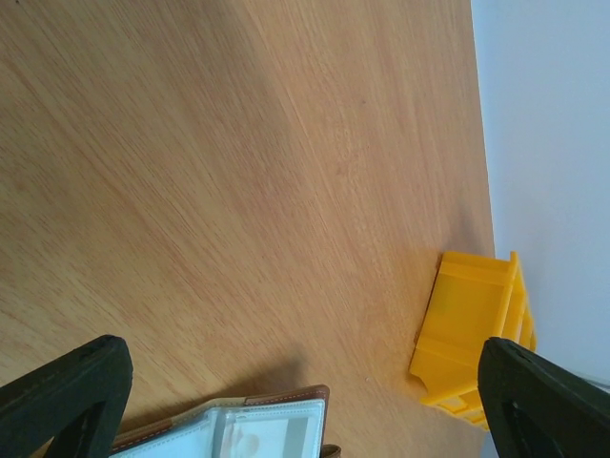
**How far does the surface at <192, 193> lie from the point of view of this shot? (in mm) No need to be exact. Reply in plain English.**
In camera coordinates, the surface at <192, 193> has a depth of 168 mm.

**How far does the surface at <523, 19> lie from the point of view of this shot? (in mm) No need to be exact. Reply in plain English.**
In camera coordinates, the surface at <523, 19> has a depth of 435 mm.

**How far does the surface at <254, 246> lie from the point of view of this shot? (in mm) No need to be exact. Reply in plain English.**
In camera coordinates, the surface at <254, 246> has a depth of 201 mm.

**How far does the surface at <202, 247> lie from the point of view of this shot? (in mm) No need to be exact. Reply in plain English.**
In camera coordinates, the surface at <202, 247> has a depth of 175 mm.

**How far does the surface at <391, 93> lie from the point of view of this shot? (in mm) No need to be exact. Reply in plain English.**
In camera coordinates, the surface at <391, 93> has a depth of 302 mm.

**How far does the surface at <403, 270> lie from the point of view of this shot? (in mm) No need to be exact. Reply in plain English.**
In camera coordinates, the surface at <403, 270> has a depth of 358 mm.

